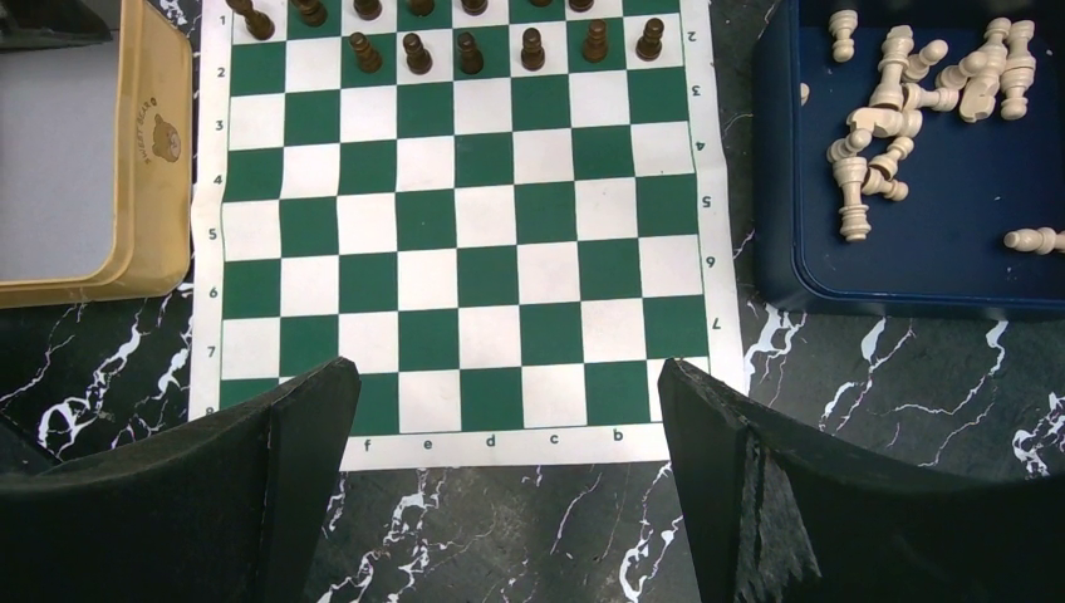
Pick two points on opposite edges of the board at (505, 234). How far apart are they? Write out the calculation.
Physical span: about 33.3 cm
Endpoints: (194, 234), (729, 234)
Apparent span = 729 - 194 = 535 px
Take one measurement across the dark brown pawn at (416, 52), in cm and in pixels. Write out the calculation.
Physical span: about 2.6 cm
Endpoints: (410, 33), (423, 73)
Apparent span = sqrt((423 - 410)^2 + (73 - 33)^2) = 42 px
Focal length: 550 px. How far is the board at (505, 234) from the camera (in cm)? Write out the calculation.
Distance = focal length * physical span / apparent span = 550 * 33.3 / 535 = 34.2 cm
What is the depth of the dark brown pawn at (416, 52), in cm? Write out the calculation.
Distance = focal length * physical span / apparent span = 550 * 2.6 / 42 = 34.0 cm
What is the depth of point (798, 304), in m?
0.30
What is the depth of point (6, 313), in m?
0.34
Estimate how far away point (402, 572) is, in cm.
31.4
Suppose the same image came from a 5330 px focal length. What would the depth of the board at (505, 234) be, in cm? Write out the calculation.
Distance = focal length * physical span / apparent span = 5330 * 33.3 / 535 = 331.8 cm
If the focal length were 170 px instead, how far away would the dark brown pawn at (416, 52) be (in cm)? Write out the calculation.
Distance = focal length * physical span / apparent span = 170 * 2.6 / 42 = 10.5 cm
